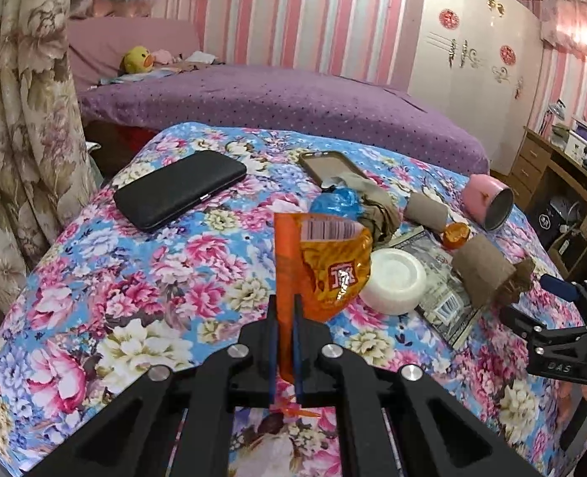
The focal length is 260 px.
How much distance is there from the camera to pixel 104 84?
40.44 inches

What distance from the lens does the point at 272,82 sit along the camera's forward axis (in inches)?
43.86

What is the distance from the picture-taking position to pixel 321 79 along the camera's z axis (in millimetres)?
1552

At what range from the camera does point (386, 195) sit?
11.51 inches

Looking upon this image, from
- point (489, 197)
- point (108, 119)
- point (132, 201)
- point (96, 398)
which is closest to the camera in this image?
point (96, 398)

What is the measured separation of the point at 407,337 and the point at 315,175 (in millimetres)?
224

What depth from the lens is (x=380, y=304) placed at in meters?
0.19

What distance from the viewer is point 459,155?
882 millimetres

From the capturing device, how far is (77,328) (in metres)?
0.13

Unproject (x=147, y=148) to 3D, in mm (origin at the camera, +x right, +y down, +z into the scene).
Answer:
(-230, -143, 344)

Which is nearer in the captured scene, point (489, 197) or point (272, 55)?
point (489, 197)

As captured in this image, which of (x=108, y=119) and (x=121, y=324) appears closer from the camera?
(x=121, y=324)

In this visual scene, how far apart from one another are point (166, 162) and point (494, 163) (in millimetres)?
3075

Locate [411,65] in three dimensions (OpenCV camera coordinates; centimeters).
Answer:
(108.7, -154.7, 175.4)

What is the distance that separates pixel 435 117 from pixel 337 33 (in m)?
1.80

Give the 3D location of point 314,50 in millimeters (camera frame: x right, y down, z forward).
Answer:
(246, -1995, 2214)

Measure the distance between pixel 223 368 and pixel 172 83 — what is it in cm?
134.6

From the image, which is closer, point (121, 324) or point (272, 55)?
point (121, 324)

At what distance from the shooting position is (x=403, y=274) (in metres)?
0.20

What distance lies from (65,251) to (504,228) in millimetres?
588

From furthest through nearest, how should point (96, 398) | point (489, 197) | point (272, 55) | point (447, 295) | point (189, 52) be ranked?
point (272, 55) > point (189, 52) > point (489, 197) > point (447, 295) > point (96, 398)

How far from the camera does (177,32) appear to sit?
171.5 centimetres

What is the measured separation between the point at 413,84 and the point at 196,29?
2401 mm
